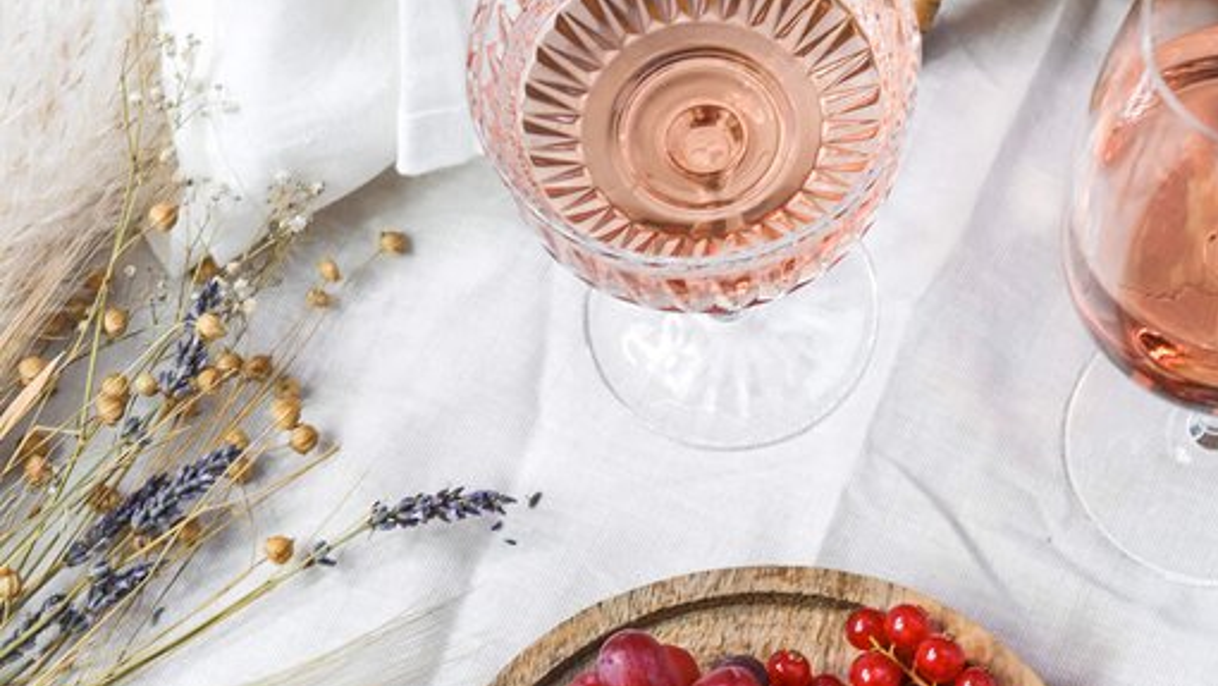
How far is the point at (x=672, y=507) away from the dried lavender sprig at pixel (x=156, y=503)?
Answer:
13.7 cm
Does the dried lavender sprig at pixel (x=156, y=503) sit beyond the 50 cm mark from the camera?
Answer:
yes
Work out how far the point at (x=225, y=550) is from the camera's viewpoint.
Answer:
92.2 cm
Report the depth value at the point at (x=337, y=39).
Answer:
90.5 cm
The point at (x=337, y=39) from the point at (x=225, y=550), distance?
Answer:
14.1 cm
